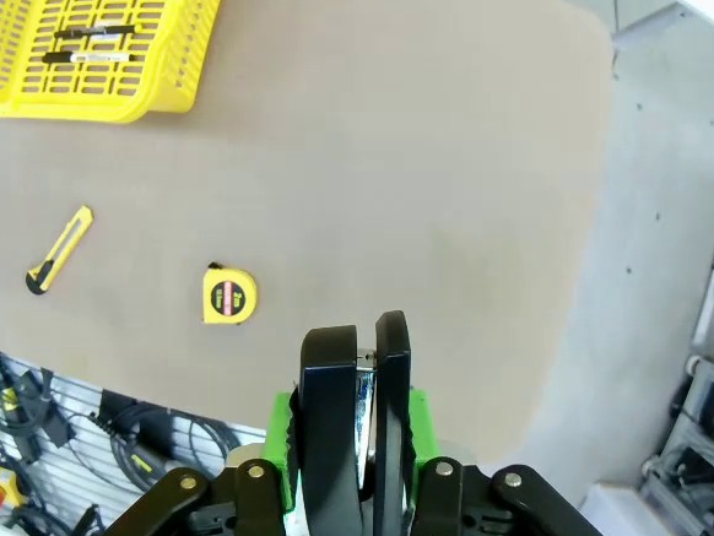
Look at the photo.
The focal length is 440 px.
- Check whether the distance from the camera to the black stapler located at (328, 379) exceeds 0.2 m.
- No.
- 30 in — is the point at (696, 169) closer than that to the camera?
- No.
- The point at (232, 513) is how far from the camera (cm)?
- I'd estimate 8.9 cm.
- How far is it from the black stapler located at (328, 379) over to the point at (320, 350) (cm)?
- approx 0.9 cm
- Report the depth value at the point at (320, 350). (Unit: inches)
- Its depth is about 4.8 in.
